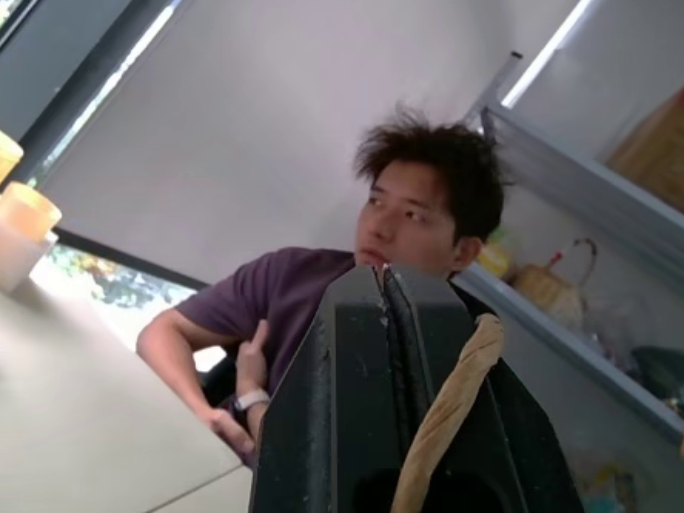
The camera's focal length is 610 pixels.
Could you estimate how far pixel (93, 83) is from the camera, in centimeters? 95.7 cm
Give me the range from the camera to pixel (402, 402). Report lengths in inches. 2.6 in
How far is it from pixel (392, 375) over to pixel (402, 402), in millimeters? 3 mm
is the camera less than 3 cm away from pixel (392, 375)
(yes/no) no
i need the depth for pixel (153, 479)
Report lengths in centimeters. 49.3 cm
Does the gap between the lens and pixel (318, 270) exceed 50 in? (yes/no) no
